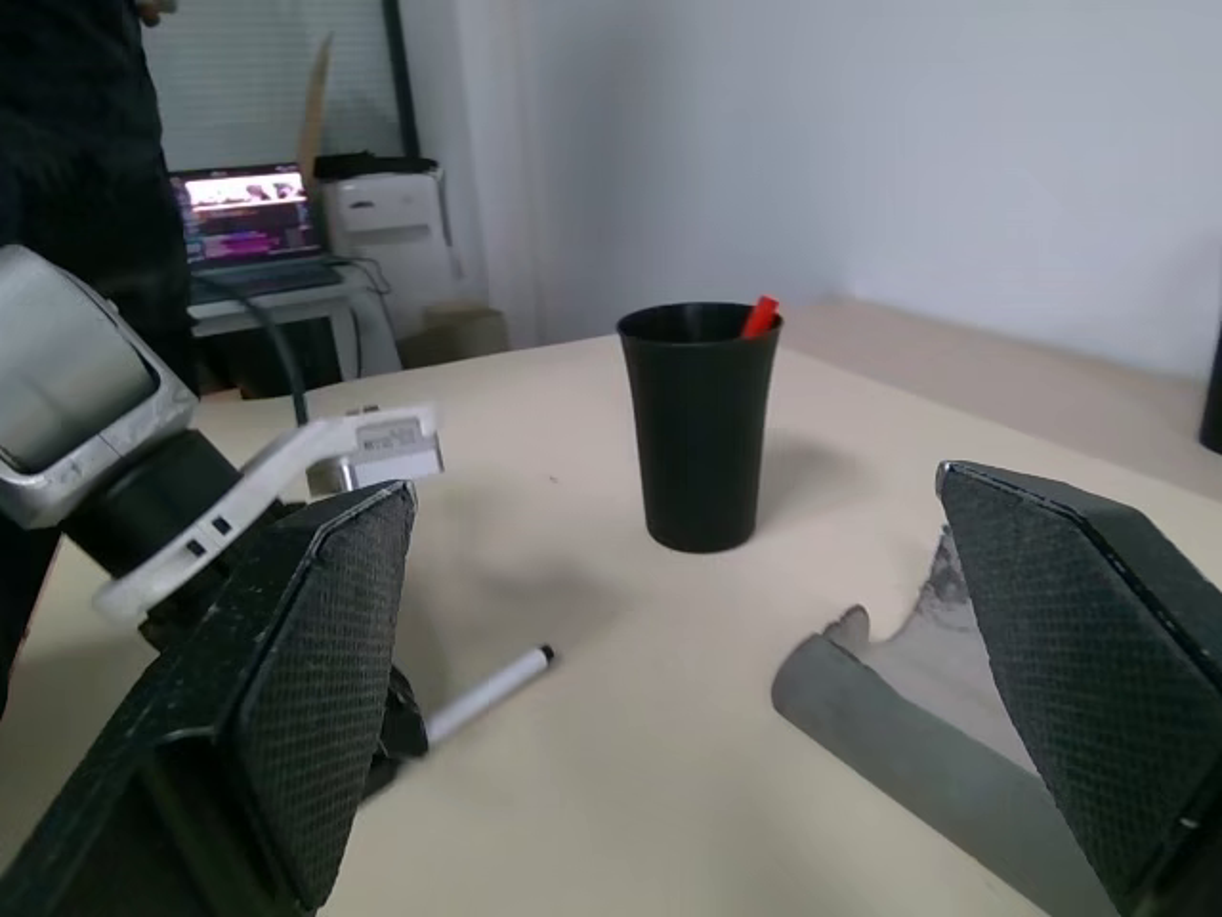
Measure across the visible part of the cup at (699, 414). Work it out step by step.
Actual span: about 13.4 cm
Edges: (699, 302), (699, 553)
Span in pixels = 553 - 302 = 251 px
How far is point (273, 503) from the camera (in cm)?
25.2
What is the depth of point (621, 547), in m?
0.402
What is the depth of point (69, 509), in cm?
22.0
